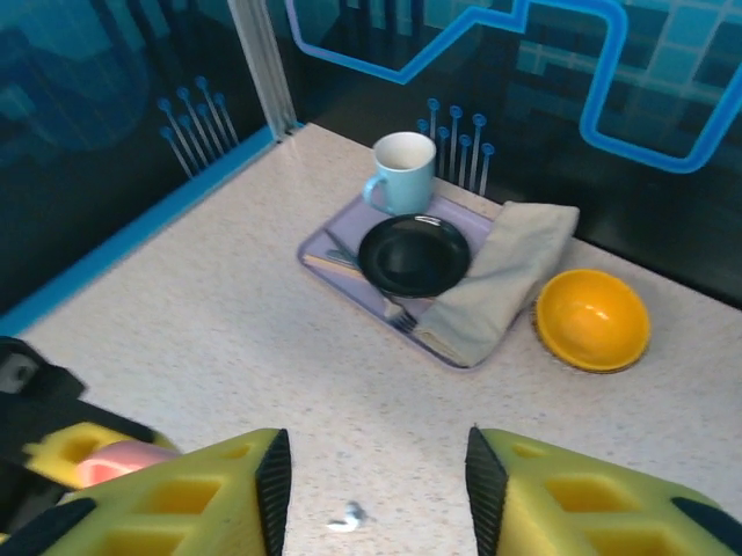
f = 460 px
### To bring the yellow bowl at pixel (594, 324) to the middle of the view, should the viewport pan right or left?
Right

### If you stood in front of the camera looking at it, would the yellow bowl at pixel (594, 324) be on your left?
Yes

